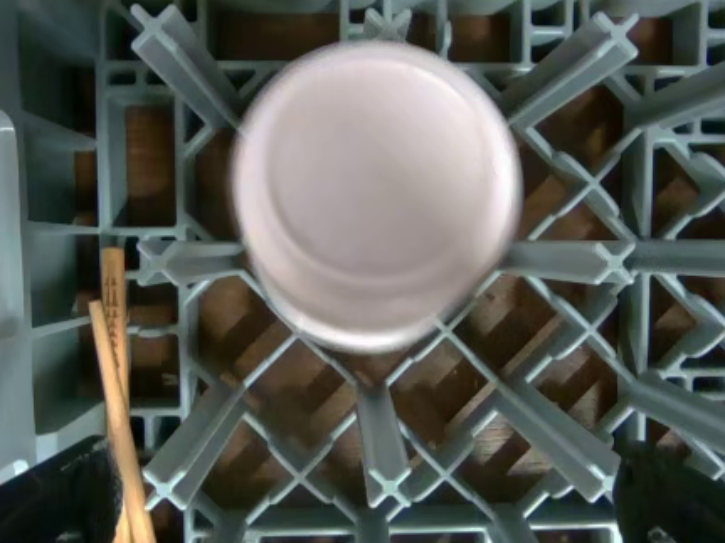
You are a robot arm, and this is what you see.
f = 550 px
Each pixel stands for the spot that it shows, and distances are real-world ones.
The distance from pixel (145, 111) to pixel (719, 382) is 25 cm.
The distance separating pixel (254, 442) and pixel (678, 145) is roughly 20 cm.
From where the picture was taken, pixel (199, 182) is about 21 cm away.
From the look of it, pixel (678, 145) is 21 cm from the camera.
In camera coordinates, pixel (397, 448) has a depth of 14 cm.
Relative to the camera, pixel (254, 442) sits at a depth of 22 cm.
